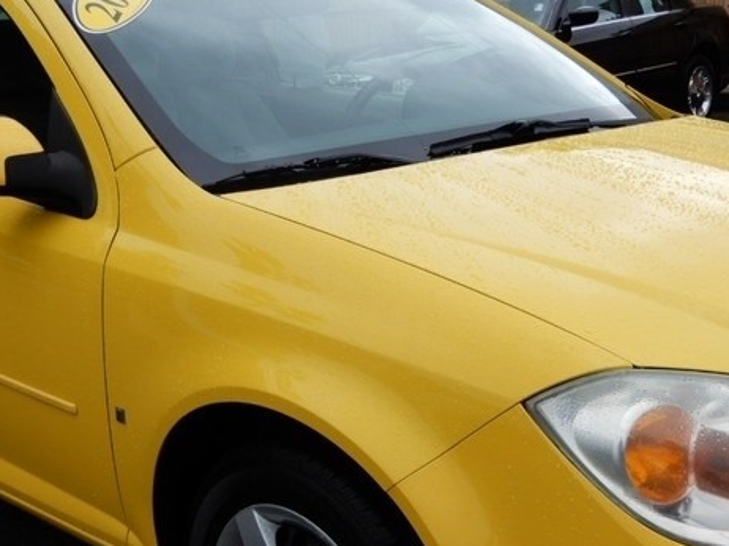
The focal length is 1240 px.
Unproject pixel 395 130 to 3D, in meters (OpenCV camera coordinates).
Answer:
(0.07, -0.29, 2.59)

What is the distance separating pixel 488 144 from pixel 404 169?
30 centimetres

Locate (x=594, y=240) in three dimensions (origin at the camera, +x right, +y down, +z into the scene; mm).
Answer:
(375, -52, 2018)

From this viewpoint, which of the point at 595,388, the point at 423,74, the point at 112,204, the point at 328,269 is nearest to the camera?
the point at 595,388

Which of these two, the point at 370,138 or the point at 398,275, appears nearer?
the point at 398,275

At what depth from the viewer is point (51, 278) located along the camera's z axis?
2.41 m

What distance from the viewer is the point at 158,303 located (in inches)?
85.7

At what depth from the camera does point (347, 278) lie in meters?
1.94

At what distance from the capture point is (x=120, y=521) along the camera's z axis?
2.40 meters

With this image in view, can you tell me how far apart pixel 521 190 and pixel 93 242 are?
0.80 metres

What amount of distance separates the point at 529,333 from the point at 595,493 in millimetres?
250

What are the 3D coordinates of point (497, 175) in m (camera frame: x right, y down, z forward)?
(0.25, -0.18, 2.36)

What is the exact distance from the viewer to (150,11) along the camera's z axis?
8.75 ft

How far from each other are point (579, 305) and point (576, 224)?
0.34m

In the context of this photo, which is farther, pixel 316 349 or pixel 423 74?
pixel 423 74

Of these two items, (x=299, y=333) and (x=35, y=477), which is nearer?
(x=299, y=333)

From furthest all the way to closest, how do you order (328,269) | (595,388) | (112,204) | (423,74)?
(423,74), (112,204), (328,269), (595,388)

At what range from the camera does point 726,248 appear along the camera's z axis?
6.61 feet

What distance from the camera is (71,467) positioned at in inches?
97.6

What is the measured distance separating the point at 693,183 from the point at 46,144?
1280 mm

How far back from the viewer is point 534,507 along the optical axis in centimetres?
166

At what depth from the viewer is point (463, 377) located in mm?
1747

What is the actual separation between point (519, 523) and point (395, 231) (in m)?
0.58
